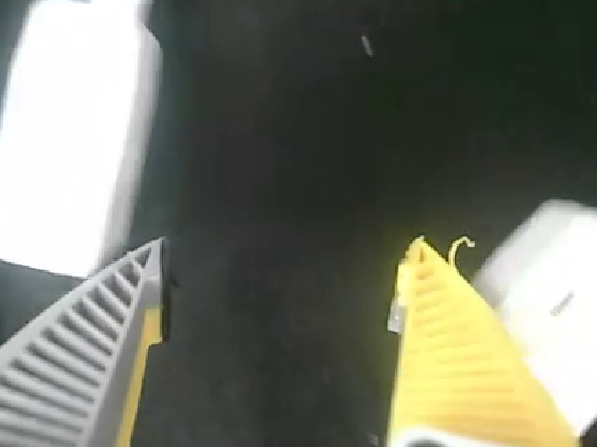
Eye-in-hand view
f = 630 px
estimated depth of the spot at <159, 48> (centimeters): 13
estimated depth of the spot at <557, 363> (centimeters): 13
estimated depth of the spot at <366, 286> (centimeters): 14
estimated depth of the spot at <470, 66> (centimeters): 13
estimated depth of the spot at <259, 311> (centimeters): 14
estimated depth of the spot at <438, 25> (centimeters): 13
